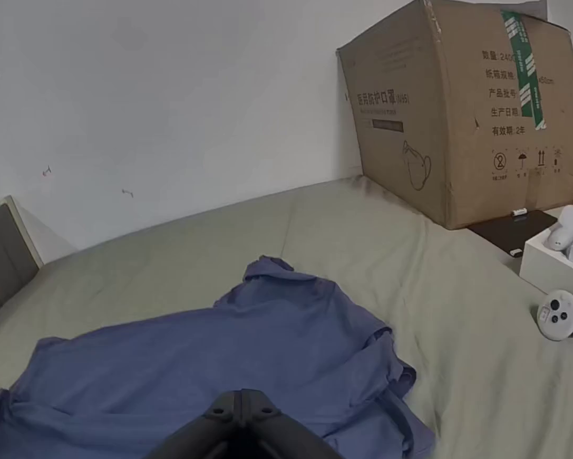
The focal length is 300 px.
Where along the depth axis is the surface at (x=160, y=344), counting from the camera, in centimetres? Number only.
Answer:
42.8
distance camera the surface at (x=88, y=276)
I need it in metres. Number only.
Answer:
0.793
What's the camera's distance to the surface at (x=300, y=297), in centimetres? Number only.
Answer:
48.0
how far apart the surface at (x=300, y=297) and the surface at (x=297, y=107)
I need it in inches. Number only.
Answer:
32.2
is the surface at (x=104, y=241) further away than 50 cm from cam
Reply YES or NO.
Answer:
YES.
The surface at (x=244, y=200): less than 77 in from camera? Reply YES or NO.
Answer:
YES.
